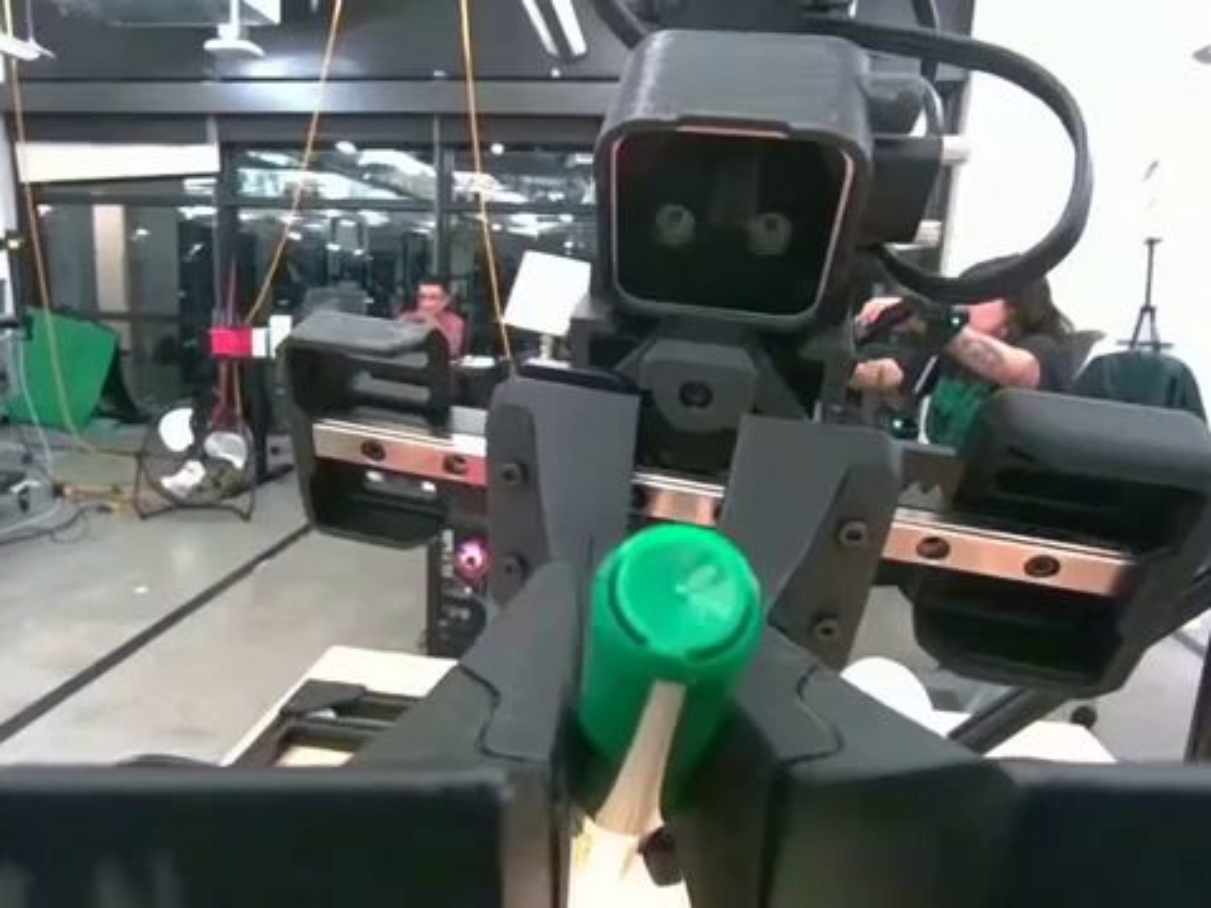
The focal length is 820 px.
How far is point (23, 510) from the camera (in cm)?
401.6
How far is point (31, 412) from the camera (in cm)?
477.0
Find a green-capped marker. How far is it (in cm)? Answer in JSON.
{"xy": [677, 614], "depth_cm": 6.2}
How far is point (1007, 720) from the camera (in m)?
0.60
